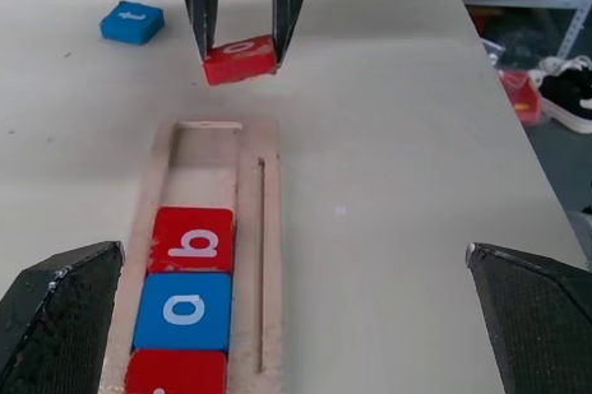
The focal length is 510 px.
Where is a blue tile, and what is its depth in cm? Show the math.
Location: (132, 22)
Endpoints: (105, 17), (161, 29)
Span in pixels = √((161 - 105)² + (29 - 17)²) = 57 px
Real span ≈ 3.4 cm
Distance = focal length × real span / span in pixels = 510 × 3.4 / 57 = 30.4 cm
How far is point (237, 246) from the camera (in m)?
0.195
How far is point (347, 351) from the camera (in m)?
0.170
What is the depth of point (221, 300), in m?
0.174
